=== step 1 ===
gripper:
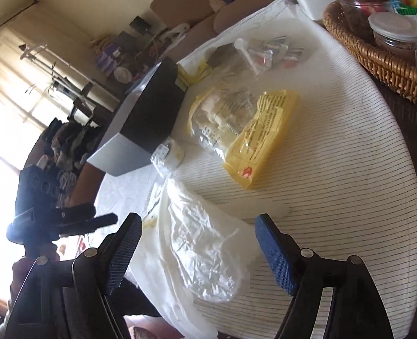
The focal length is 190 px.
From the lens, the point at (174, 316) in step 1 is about 18.5 cm away.
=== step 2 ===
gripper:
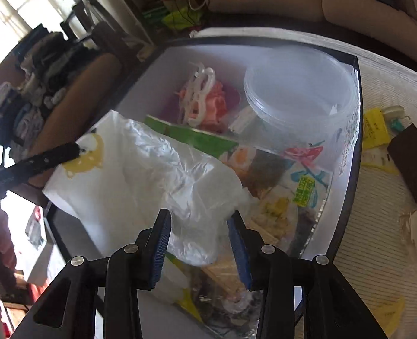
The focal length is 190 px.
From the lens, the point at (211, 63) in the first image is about 47.0 cm away.
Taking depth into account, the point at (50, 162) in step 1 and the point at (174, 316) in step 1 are 124.7 cm apart.
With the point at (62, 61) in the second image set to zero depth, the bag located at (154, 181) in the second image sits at -38.4 cm.
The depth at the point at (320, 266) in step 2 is 6.5 cm.
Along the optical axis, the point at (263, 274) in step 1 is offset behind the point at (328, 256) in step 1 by 2.9 cm.
